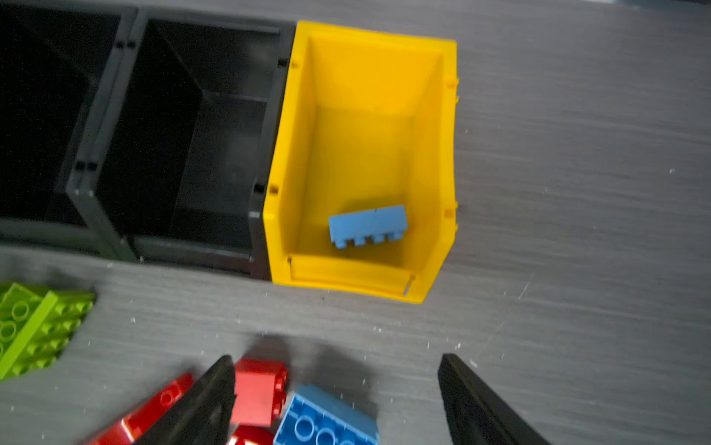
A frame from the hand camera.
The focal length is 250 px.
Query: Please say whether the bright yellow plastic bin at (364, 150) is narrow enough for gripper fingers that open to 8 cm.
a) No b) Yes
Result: a
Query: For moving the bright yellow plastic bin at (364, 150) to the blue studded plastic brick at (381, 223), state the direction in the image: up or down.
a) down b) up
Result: a
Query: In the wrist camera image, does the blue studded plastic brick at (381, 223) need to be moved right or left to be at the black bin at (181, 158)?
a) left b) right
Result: a
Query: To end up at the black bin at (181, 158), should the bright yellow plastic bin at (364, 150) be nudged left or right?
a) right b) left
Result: b
